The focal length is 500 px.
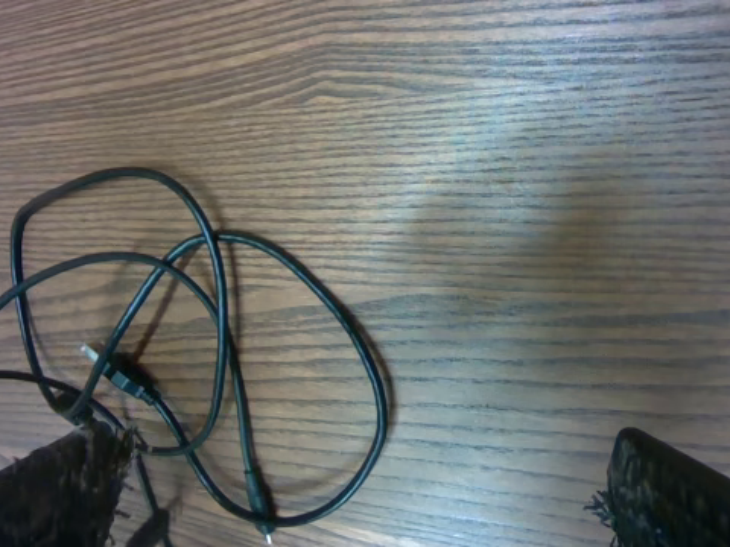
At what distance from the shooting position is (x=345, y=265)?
0.700 ft

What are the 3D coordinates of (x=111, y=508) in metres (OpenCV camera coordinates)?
(-0.047, 0.044, 0.092)

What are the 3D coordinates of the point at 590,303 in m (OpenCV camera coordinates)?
(0.084, 0.011, 0.180)

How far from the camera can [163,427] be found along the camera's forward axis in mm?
274

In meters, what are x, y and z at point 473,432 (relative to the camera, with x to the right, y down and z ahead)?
(0.046, 0.067, 0.207)

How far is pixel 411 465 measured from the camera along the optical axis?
0.727ft

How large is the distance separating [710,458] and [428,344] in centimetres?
11.1

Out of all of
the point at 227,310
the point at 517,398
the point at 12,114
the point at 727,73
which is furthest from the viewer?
the point at 12,114

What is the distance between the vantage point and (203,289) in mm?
244

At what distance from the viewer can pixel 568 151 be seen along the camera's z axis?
0.173 m

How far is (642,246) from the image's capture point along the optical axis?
17.0cm

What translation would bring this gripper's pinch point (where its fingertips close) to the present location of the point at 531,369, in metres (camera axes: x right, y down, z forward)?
(0.064, 0.004, 0.099)

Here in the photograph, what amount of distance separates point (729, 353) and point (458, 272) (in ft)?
0.320

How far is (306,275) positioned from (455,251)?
0.220 feet

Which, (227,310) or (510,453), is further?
(227,310)

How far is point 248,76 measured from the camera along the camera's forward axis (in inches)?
8.35

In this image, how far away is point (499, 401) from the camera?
201mm

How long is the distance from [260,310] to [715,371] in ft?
0.606

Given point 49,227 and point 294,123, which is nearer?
point 294,123

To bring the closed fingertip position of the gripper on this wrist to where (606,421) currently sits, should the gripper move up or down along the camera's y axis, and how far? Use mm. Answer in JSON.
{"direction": "down", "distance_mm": 22}

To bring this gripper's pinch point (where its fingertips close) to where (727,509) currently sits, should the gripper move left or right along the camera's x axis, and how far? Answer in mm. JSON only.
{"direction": "right", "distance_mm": 48}

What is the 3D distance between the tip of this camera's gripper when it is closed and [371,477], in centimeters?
14.9

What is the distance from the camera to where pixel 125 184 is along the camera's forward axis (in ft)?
0.816

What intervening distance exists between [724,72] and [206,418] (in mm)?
265

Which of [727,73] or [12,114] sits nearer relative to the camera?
[727,73]

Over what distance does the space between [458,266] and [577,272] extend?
0.144 ft

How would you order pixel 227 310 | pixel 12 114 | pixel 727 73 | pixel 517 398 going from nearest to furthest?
1. pixel 727 73
2. pixel 517 398
3. pixel 227 310
4. pixel 12 114
